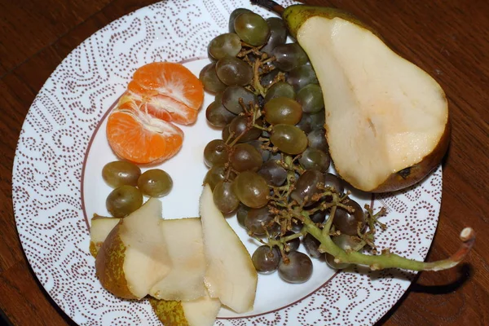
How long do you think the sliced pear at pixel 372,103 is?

Roughly 4.6 inches.

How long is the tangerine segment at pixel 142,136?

That's around 1.8 inches.

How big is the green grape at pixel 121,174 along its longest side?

I'd put the green grape at pixel 121,174 at 0.9 inches.

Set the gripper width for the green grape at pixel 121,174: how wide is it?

Looks like 0.6 inches.

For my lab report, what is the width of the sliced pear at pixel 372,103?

Roughly 2.5 inches.

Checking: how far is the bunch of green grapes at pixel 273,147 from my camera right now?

I'd estimate 19.7 inches.

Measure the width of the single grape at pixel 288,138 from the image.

I'd say 0.6 inches.

